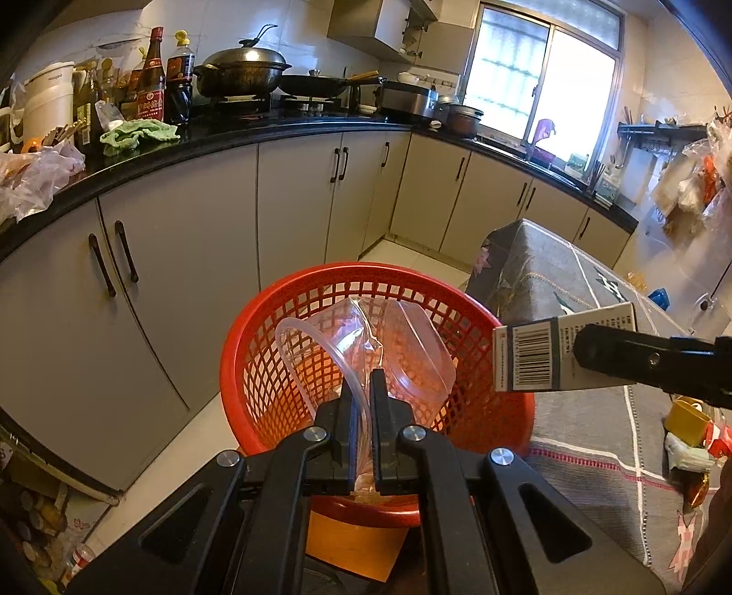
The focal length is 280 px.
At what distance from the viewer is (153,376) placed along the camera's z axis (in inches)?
20.68

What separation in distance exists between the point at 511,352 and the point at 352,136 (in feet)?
3.30

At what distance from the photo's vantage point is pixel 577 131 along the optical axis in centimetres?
128.4

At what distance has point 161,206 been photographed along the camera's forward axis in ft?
1.32

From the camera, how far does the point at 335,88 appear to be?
894 mm

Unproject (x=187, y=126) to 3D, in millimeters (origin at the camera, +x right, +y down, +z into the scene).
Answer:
(-446, -450, 499)

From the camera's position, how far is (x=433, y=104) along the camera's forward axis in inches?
51.03

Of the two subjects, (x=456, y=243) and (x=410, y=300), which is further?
(x=456, y=243)

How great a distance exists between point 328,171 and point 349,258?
0.59 meters

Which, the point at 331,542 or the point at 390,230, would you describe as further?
the point at 390,230

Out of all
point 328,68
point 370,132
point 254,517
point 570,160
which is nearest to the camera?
point 254,517

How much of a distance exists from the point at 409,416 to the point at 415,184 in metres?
1.67

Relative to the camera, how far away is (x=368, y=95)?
1.48m

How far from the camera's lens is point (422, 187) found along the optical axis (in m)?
1.53

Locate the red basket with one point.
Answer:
(375,293)

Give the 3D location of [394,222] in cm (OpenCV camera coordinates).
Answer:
(19.3, -52.8, 175.6)

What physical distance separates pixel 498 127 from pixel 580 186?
0.74m

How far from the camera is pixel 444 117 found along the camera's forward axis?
154.4 cm
